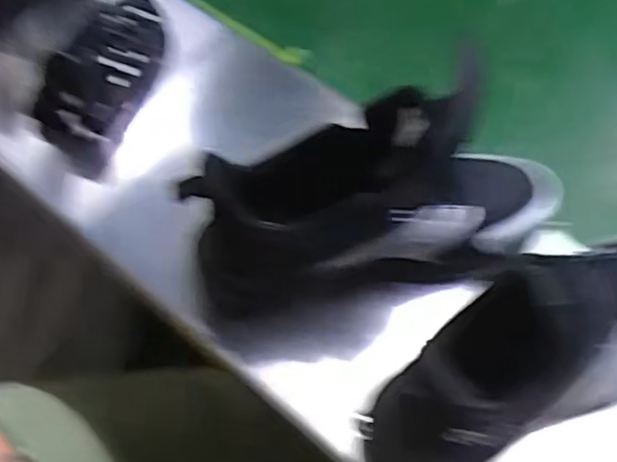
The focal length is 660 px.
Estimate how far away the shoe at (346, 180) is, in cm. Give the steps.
Edge pixels: (209, 314), (557, 177)
Actual span across the line of sight ≈ 24.4 cm
Span in pixels = sqrt((557 - 209)^2 + (314 - 177)^2) = 374 px
Depth = focal length * actual span / span in pixels = 660 * 24.4 / 374 = 43.1 cm
